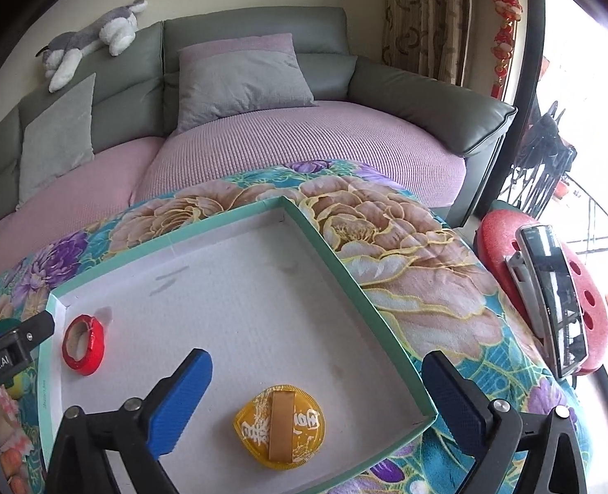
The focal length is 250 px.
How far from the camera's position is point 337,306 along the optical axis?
0.190 meters

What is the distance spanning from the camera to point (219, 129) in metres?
0.546

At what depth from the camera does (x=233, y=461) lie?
109 millimetres

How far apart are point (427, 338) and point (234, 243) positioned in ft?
0.629

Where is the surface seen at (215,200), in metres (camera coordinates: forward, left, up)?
(0.313, 0.115, 0.062)

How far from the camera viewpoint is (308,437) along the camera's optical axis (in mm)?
109

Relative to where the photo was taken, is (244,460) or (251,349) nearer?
(244,460)

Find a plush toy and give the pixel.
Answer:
(88, 37)

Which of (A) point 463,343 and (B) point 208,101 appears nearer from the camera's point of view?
(A) point 463,343

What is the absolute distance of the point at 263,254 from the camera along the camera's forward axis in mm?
232

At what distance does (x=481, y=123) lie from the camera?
511 millimetres

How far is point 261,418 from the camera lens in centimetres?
11.7

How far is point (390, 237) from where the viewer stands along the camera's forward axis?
238 millimetres

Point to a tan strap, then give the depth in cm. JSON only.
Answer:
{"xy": [280, 426], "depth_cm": 11.4}

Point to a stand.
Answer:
[553, 299]

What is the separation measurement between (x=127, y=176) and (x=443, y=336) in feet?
2.133

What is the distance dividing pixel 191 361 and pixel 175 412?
25 mm

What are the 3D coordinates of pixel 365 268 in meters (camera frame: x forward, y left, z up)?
(0.209, -0.052, -0.018)

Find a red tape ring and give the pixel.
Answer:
(83, 350)

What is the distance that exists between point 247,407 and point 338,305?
10.2 centimetres

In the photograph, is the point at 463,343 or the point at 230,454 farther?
the point at 463,343
